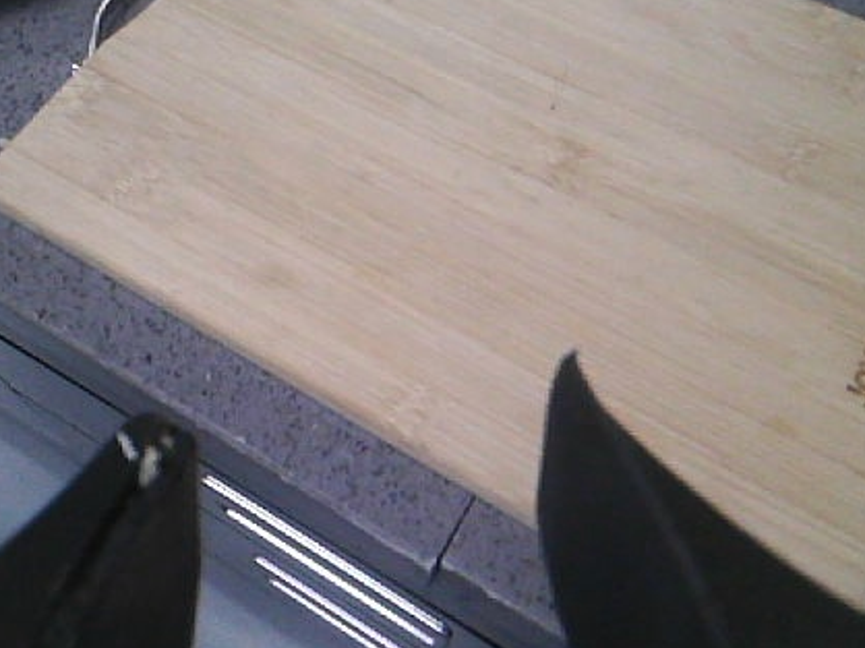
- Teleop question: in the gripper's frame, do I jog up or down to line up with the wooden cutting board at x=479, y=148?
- down
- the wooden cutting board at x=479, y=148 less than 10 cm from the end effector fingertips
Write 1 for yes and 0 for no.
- 0
